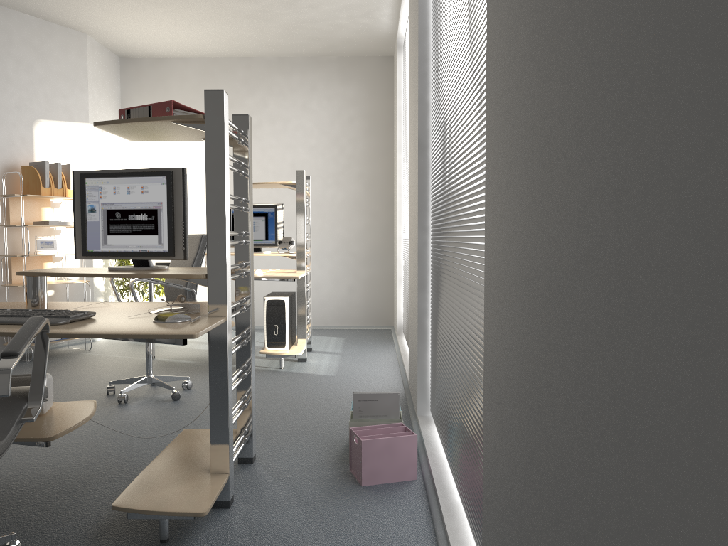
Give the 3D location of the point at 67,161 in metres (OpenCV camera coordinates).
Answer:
(-2.80, -1.05, 5.95)

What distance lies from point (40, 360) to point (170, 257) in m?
0.76

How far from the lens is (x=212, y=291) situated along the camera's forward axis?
2337mm

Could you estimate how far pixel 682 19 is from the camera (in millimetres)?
505

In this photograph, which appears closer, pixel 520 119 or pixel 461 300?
pixel 520 119

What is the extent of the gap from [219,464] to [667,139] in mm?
2177

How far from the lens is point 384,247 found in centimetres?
699

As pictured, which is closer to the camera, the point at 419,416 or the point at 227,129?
the point at 227,129

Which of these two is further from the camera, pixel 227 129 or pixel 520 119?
pixel 227 129

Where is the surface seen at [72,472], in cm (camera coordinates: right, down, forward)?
(-128, 87, 276)

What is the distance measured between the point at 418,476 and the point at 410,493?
186mm

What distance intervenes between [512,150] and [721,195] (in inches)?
27.0

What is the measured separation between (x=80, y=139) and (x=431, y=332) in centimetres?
442

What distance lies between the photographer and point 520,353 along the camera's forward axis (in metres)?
1.06

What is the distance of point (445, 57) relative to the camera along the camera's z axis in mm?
2683

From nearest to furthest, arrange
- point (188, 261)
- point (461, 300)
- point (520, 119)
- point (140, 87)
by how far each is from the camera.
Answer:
point (520, 119) < point (461, 300) < point (188, 261) < point (140, 87)

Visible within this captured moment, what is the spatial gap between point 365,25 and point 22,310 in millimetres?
4478

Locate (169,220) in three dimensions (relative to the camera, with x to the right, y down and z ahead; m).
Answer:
(-0.79, -0.21, 2.56)

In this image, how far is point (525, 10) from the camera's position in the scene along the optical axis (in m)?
1.02

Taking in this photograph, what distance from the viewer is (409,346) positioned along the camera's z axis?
162 inches

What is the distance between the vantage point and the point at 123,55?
6.83 metres

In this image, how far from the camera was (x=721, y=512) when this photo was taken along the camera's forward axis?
0.45m

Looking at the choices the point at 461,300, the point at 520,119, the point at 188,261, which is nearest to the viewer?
the point at 520,119
